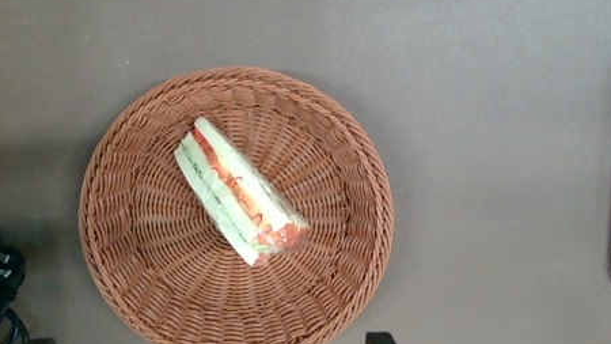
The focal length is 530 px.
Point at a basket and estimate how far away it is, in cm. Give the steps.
Location: (164, 269)
Opposite edges: (80, 218), (393, 218)
Size in the image = 393 − 80 = 313 px
Actual size ≈ 29.0 cm
Depth = focal length × actual size / size in the image = 530 × 29.0 / 313 = 49.1 cm
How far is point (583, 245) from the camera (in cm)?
55.9
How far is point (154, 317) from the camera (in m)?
0.522
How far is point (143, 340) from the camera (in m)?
0.569
